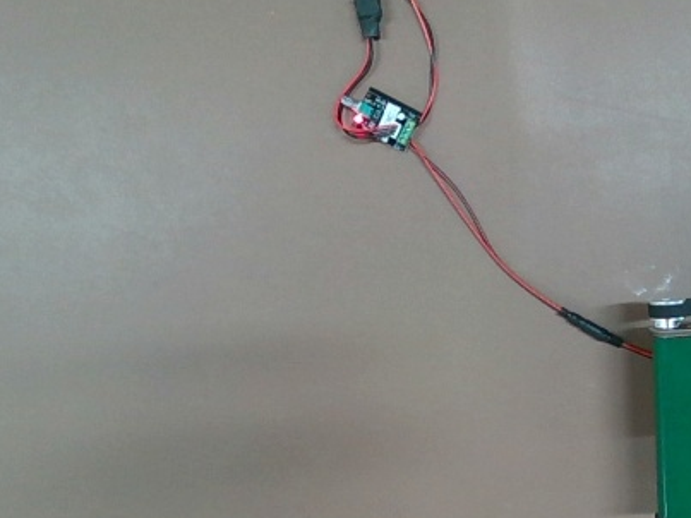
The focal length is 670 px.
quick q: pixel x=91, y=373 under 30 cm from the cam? No.
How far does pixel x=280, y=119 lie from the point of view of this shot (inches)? 23.1 in.
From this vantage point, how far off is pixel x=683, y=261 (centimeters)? 52.8 cm.
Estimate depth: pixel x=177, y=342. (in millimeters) 618 mm.
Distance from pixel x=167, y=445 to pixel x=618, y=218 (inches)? 17.8 in.
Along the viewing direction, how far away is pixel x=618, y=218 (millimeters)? 537 mm.
